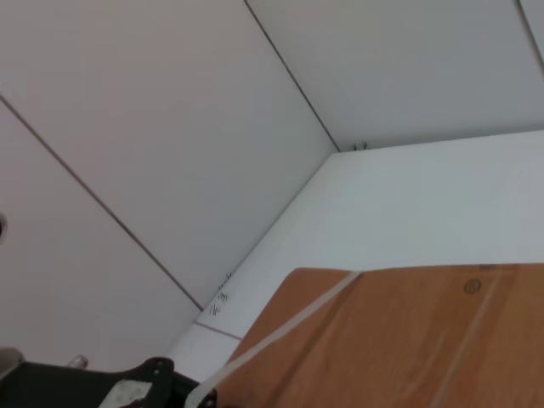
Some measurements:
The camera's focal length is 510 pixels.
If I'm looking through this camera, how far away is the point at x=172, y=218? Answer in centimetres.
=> Maybe 88.6 centimetres.
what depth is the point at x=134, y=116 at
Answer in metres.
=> 0.840 metres.
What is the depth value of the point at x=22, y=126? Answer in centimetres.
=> Looks like 74.3 centimetres.
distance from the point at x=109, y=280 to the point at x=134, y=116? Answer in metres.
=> Best guess: 0.267 metres.
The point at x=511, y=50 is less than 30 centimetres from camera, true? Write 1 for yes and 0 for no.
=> 0
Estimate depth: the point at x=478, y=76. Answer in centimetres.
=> It's about 71.2 centimetres away.
